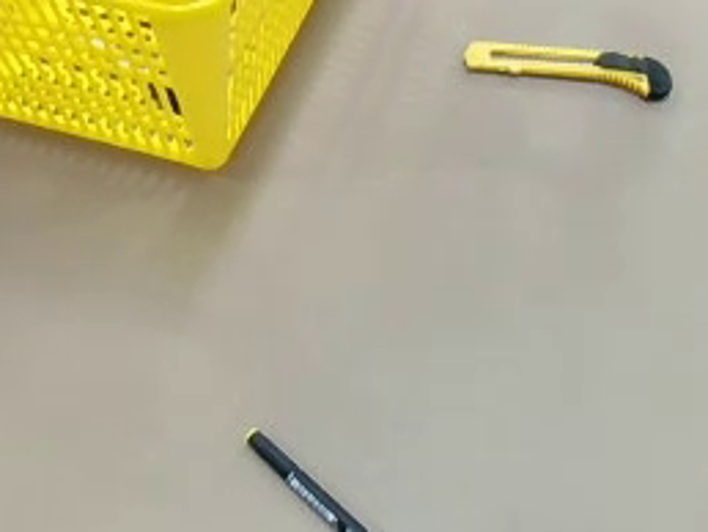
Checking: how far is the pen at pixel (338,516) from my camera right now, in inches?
19.9 inches
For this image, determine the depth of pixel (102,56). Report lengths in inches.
20.8 inches
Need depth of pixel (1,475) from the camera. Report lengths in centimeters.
51.9 centimeters
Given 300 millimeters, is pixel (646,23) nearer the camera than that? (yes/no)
no
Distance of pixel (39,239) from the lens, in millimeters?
602 millimeters
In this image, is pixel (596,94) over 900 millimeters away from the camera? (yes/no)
no
